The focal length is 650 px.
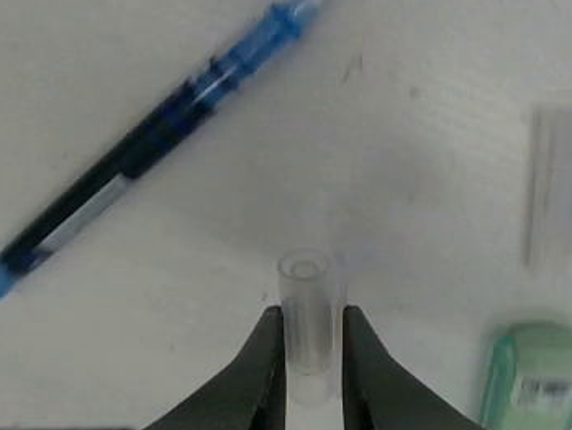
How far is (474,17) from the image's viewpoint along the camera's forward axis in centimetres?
13.4

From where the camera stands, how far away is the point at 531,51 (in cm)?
13.6

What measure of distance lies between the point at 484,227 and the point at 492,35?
0.048m

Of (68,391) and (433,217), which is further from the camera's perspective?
(68,391)

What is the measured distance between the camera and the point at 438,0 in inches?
5.22

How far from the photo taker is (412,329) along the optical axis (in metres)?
0.178

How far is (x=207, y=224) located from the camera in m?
0.166

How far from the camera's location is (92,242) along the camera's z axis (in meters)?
0.172

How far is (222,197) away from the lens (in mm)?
162

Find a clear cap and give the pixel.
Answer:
(307, 281)

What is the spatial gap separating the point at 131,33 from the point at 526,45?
8.5 centimetres

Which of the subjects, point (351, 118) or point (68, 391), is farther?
point (68, 391)

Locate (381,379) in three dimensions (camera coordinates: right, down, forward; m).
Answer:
(0.015, 0.025, 0.097)

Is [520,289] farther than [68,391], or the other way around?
[68,391]

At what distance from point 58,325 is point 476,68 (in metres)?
0.134

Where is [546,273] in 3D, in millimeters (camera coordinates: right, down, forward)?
(68, 15, 165)

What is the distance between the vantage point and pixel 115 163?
0.153 meters
